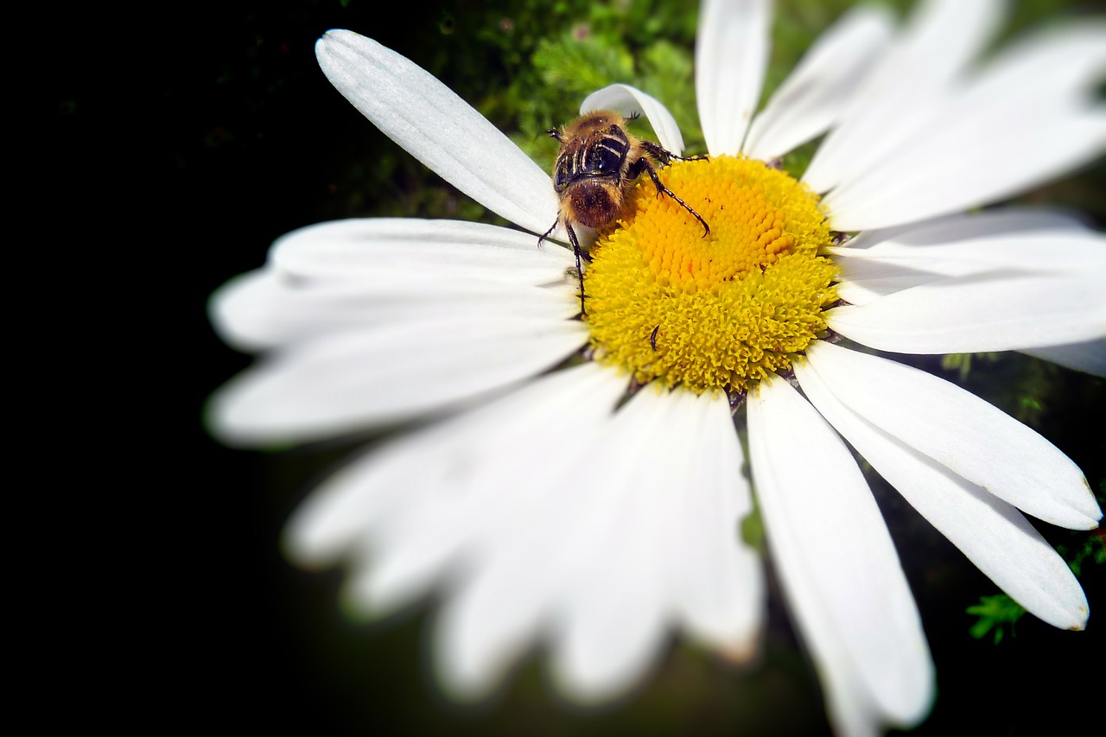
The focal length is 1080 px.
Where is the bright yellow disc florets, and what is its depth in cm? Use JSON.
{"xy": [710, 278], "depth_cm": 8.5}
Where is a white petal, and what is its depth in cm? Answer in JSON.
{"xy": [386, 375], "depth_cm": 7.0}
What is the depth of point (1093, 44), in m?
0.061
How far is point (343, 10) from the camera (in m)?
0.092
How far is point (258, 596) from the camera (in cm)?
11.5
